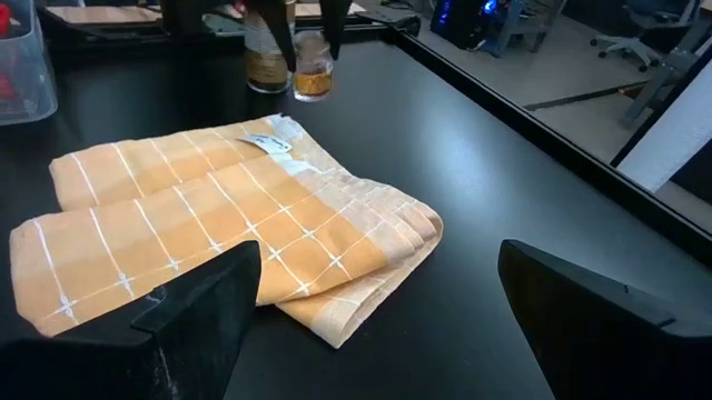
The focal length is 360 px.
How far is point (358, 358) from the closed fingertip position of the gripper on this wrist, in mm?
161

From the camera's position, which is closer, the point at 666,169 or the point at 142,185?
the point at 142,185

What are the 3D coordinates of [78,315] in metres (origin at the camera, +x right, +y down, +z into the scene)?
(-0.159, 0.068, 0.208)

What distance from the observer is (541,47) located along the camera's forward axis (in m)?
3.526

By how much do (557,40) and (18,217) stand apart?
4604mm

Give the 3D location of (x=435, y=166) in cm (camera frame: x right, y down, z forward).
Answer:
(9.5, -3.6, 41.7)

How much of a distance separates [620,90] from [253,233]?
377.7 centimetres

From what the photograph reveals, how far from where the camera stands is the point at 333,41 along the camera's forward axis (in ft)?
1.156

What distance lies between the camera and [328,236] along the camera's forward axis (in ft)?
0.918

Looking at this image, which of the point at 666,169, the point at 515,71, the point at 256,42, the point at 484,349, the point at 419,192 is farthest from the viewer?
the point at 515,71

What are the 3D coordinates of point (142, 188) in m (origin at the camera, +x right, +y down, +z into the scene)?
(-0.173, -0.007, 0.299)

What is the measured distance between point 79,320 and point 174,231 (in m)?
0.081

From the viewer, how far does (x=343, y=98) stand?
493mm

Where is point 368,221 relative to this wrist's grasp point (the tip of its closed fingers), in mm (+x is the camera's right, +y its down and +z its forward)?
(2, 1, 180)

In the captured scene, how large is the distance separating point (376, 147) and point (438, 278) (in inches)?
7.08

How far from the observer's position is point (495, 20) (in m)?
3.036

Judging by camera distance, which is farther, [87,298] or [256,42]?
[256,42]

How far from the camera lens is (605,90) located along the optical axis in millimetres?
3010

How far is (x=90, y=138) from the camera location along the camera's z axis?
0.350 m

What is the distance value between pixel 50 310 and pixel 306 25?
571mm

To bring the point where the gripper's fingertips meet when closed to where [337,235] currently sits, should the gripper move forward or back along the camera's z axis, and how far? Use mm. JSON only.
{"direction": "forward", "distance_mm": 171}

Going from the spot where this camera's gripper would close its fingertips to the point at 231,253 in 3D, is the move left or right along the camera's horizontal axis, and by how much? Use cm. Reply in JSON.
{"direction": "left", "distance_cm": 4.2}

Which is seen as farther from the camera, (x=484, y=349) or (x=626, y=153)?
(x=626, y=153)

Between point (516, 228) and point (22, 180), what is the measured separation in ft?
1.466

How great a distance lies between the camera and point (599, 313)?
70 mm

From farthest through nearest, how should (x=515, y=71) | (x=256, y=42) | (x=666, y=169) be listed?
(x=515, y=71)
(x=666, y=169)
(x=256, y=42)

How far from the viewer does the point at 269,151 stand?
0.363 m
